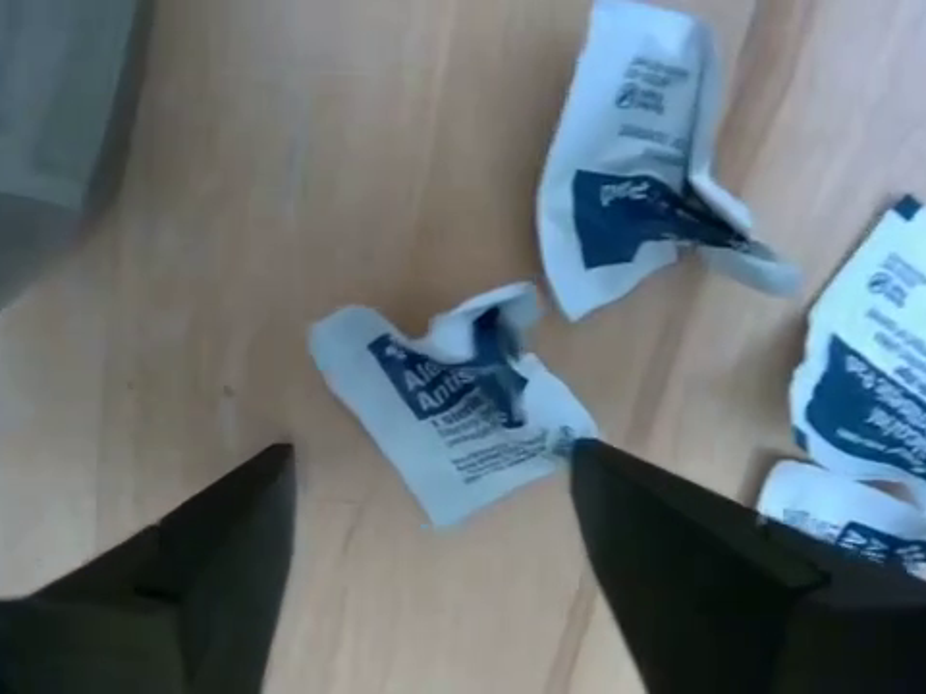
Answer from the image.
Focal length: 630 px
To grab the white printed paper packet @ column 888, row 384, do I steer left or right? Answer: Right.
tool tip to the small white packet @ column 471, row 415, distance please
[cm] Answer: About 1.1 cm.
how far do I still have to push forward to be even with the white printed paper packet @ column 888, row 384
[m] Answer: About 0.010 m.
